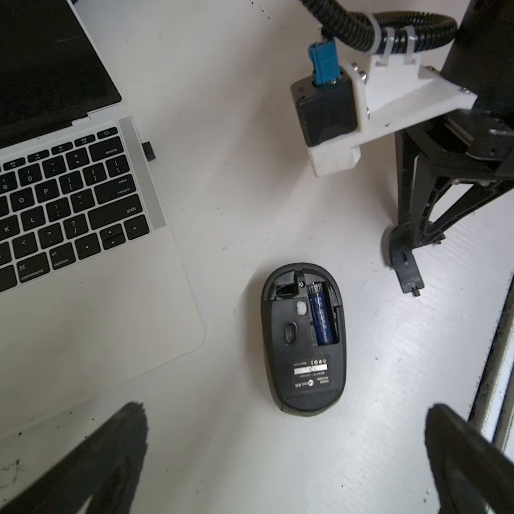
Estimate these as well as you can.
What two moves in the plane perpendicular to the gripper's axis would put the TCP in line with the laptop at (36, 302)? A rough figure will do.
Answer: 19 centimetres left and 4 centimetres down
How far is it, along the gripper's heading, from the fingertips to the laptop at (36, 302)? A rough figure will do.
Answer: roughly 11 centimetres
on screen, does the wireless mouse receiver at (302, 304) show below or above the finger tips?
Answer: above
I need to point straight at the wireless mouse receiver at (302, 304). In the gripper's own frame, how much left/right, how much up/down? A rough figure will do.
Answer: 1 centimetre right and 3 centimetres down
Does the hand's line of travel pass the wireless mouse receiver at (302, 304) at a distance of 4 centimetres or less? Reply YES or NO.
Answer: YES
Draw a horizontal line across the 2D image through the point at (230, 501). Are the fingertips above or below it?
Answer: above
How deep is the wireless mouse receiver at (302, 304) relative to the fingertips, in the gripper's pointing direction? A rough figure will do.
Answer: roughly 10 centimetres
